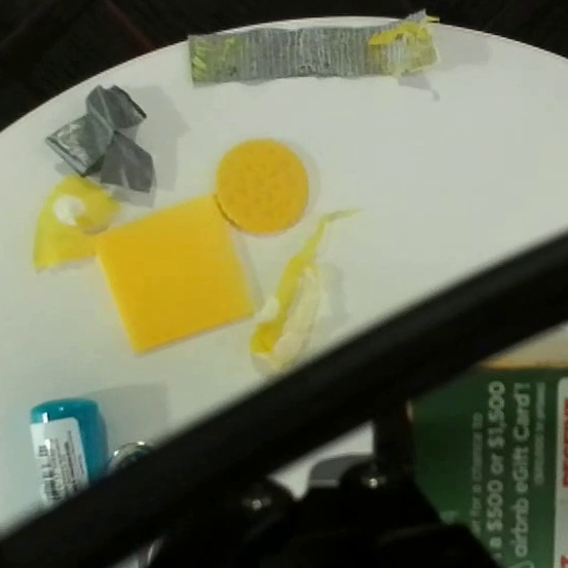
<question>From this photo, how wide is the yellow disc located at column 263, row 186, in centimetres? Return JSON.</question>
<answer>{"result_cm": 4.7}</answer>
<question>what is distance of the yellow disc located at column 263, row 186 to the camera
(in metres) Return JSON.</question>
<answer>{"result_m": 0.383}</answer>
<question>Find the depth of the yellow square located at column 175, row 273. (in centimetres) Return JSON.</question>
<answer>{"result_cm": 37.9}</answer>
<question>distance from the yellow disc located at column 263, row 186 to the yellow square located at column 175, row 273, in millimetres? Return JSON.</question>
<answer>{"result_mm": 63}</answer>
